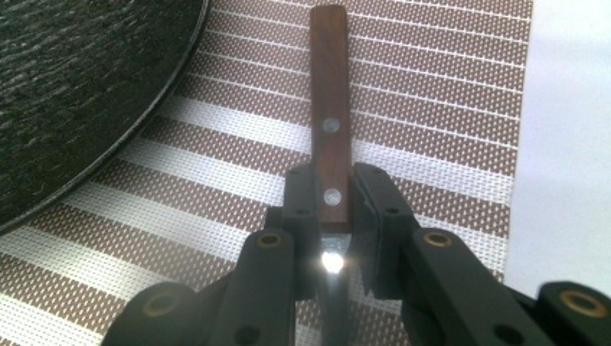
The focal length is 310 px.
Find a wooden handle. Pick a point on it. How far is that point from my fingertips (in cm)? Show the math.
Where the fingertips would meet: at (329, 191), depth ≈ 11.2 cm
Wooden handle: at (332, 153), depth ≈ 9.3 cm
Forward = object depth - fingertip depth = 9.3 - 11.2 = -1.9 cm
Right of the fingertips ≈ -0.1 cm
Down from the fingertips ≈ -1.2 cm
Total distance = √(forward² + right² + down²) = √((-1.9)² + (-0.1)² + (-1.2)²) = 2.2 cm
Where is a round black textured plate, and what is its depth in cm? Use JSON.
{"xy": [95, 54], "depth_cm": 13.0}
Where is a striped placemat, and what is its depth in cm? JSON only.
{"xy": [153, 225], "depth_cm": 11.1}
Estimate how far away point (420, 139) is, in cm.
11.6
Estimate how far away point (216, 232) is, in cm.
10.9
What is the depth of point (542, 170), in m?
0.109
